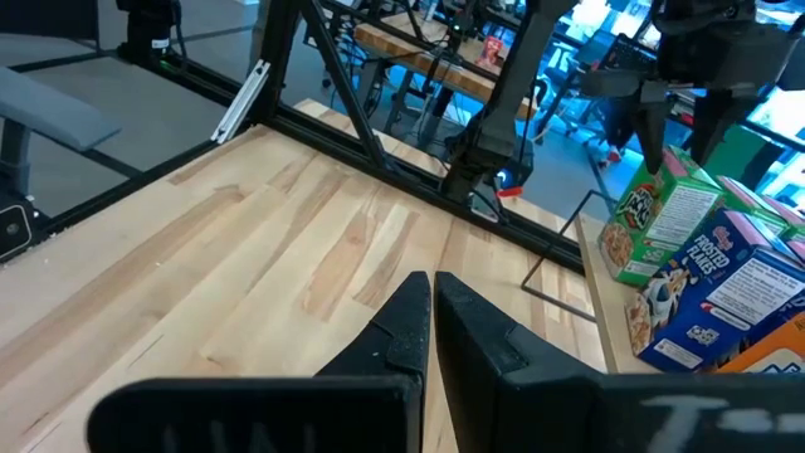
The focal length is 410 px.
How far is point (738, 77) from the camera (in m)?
0.326
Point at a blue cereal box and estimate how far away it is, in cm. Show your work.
Pixel: (727, 281)
Opposite edges: (647, 362), (774, 236)
Size in pixels = sqrt((774 - 647)^2 + (362 - 236)^2) = 179 px
Real size ≈ 12.9 cm
Distance = focal length * real size / size in pixels = 410 * 12.9 / 179 = 29.5 cm
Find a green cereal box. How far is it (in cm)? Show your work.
Pixel: (667, 203)
Opposite edges: (609, 271), (695, 164)
Size in pixels = sqrt((695 - 609)^2 + (271 - 164)^2) = 137 px
Real size ≈ 13.1 cm
Distance = focal length * real size / size in pixels = 410 * 13.1 / 137 = 39.2 cm
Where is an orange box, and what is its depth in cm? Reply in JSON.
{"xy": [775, 356], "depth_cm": 22.8}
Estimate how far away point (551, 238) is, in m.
0.744
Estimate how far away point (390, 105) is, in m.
3.105
